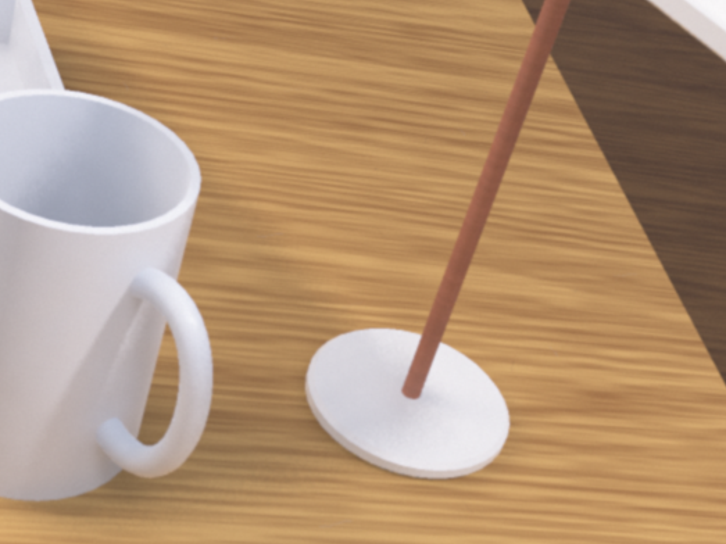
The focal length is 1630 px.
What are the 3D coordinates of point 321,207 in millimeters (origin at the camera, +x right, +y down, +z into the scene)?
(-19, -29, 725)

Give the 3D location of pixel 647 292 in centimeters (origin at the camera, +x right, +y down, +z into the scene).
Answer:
(13.0, 0.9, 74.1)

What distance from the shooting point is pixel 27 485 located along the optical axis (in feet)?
1.75

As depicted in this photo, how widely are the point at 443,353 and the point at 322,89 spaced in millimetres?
211

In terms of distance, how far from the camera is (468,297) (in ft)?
2.29

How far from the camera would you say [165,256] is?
501mm

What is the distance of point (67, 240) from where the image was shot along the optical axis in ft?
1.56

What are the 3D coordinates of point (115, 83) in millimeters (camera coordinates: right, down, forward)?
(-116, -88, 763)

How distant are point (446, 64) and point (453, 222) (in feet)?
0.50

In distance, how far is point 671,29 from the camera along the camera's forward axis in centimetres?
276.3

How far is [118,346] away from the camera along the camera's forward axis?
20.06 inches

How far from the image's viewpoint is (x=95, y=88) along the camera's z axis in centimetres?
75.5

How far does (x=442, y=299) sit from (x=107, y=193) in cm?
12.8

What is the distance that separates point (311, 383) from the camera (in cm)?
61.3

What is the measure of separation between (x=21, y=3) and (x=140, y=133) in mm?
232

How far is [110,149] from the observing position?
1.782 feet
